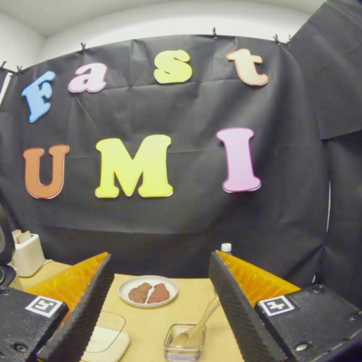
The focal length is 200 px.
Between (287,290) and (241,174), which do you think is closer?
(287,290)

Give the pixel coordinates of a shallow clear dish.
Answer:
(106,338)

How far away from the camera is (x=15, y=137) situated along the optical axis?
819 millimetres

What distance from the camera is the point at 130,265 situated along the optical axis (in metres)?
0.832

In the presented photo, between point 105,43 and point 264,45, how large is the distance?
963 millimetres

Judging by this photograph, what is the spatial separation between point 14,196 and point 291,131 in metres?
1.457

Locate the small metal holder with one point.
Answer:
(184, 343)

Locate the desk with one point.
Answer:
(146, 329)

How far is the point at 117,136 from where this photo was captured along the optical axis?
0.869 meters

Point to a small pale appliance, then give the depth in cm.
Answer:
(27, 253), 57.2 cm

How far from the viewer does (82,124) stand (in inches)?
33.92

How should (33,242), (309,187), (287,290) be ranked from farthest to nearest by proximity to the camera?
(309,187) → (33,242) → (287,290)

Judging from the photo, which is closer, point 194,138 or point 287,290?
point 287,290

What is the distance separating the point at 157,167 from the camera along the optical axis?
2.807ft

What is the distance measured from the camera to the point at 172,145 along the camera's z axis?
859 millimetres

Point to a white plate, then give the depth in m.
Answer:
(148, 291), 0.587 m

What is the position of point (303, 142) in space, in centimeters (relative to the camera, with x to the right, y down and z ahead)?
(56.9, -19.6, 77.6)

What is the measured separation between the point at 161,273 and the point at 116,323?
43.7 centimetres

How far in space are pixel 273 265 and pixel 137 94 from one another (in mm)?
1136

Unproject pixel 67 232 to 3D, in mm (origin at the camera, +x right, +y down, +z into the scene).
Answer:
(-552, 295, 825)

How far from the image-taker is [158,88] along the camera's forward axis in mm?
868

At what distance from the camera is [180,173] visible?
0.843 meters
